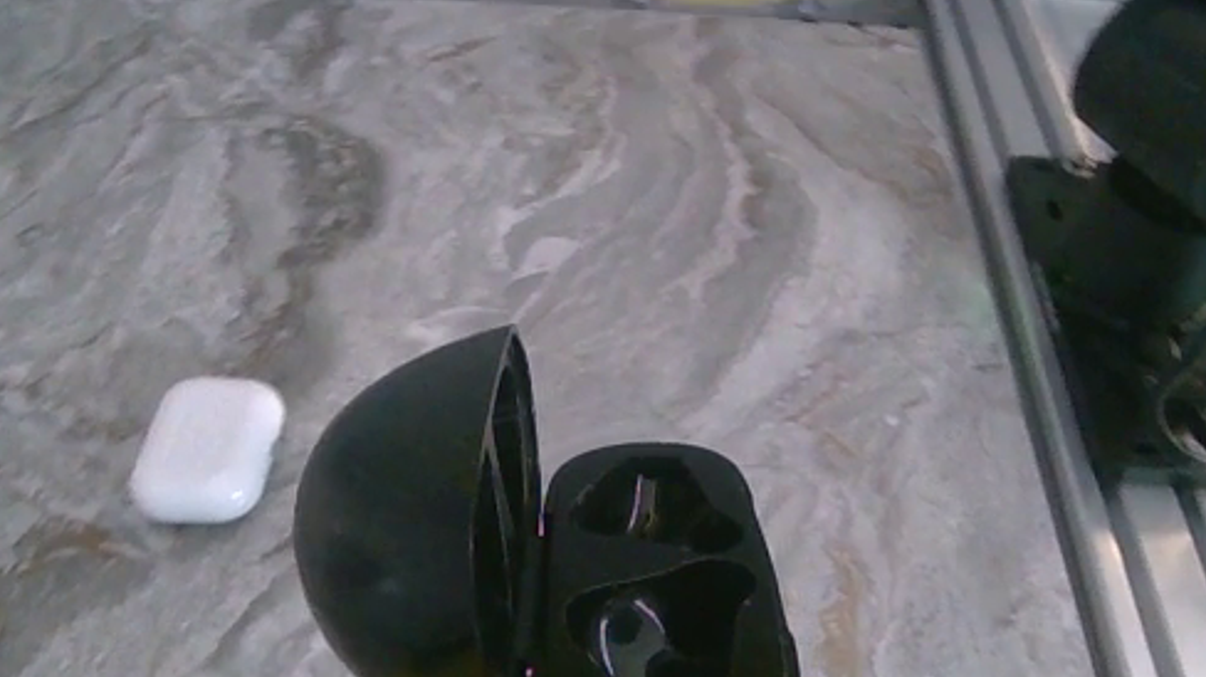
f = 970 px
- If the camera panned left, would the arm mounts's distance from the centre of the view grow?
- Yes.
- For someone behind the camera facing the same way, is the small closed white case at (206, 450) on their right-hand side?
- No.
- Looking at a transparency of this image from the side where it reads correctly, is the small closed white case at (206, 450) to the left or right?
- Left.
